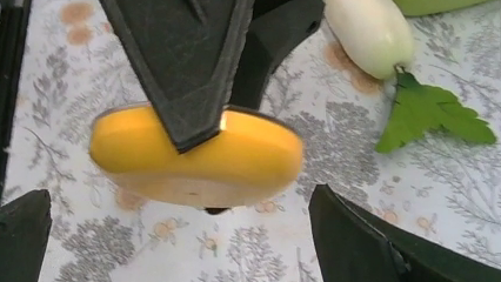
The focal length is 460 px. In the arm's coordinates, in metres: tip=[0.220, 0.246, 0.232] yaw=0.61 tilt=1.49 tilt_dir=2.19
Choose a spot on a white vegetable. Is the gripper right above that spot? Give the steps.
White vegetable: at (368, 24)
Where the gripper would land: (180, 199)
Offset right in the image ≈ 0.159 m
Offset up in the image ≈ 0.260 m
Image right, in the arm's axes = (cos(yaw), sin(yaw)) = (cos(0.61), sin(0.61)) = (0.820, 0.573)
Image up, in the arm's axes = (-sin(yaw), cos(yaw)) = (-0.573, 0.820)
Move = offset right × image right + offset up × image up = 0.159 × (0.820, 0.573) + 0.260 × (-0.573, 0.820) = (-0.019, 0.304) m
New position = tip + move = (0.220, 0.246) + (-0.019, 0.304) = (0.201, 0.550) m
Length of the move = √((-0.019)² + 0.304²) = 0.305 m
Lined up (within 0.02 m)? 0.305 ≥ 0.02, so no
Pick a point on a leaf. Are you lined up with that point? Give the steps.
Leaf: at (423, 108)
Where the gripper would land: (180, 199)
Offset right in the image ≈ 0.189 m
Offset up in the image ≈ 0.172 m
Image right, in the arm's axes = (cos(yaw), sin(yaw)) = (cos(0.61), sin(0.61)) = (0.820, 0.573)
Image up, in the arm's axes = (-sin(yaw), cos(yaw)) = (-0.573, 0.820)
Move = offset right × image right + offset up × image up = 0.189 × (0.820, 0.573) + 0.172 × (-0.573, 0.820) = (0.056, 0.249) m
New position = tip + move = (0.220, 0.246) + (0.056, 0.249) = (0.276, 0.495) m
Length of the move = √(0.056² + 0.249²) = 0.255 m
Lined up (within 0.02 m)? 0.255 ≥ 0.02, so no
